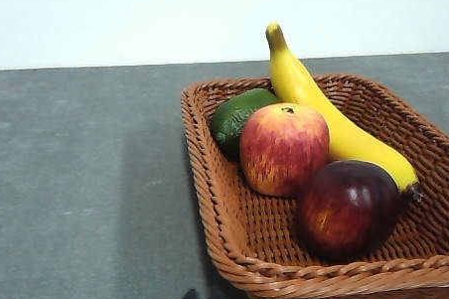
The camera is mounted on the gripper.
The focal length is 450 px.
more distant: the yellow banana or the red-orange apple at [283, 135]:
The yellow banana
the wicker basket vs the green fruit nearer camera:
The wicker basket
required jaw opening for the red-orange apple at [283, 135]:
0.067 metres
